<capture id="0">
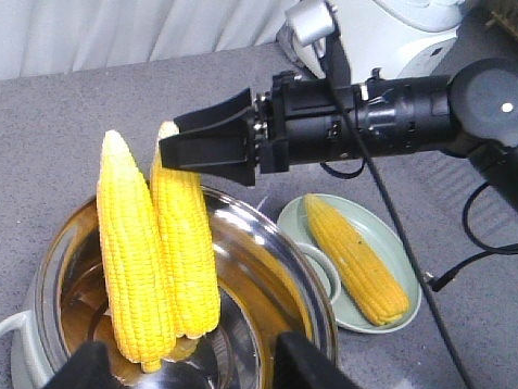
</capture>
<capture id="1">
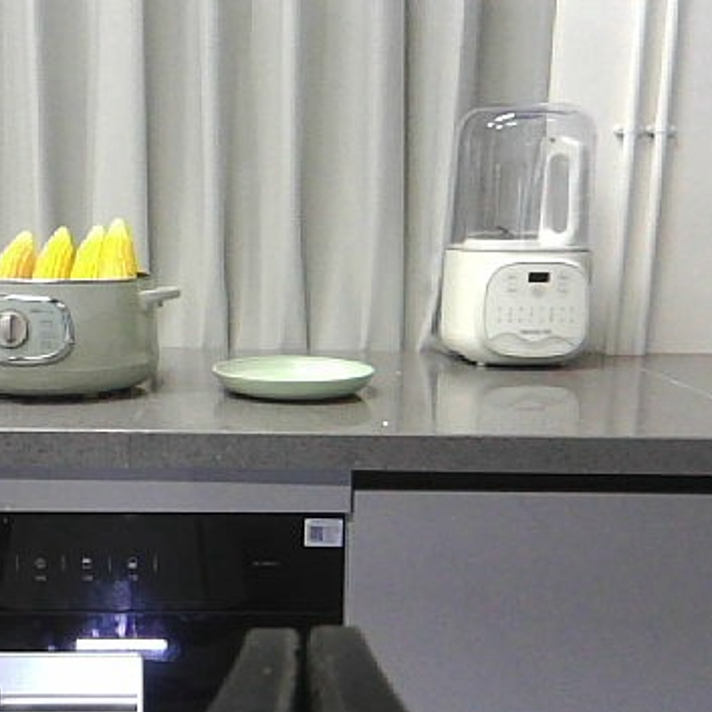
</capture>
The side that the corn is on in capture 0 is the right.
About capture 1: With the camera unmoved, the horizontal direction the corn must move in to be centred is right.
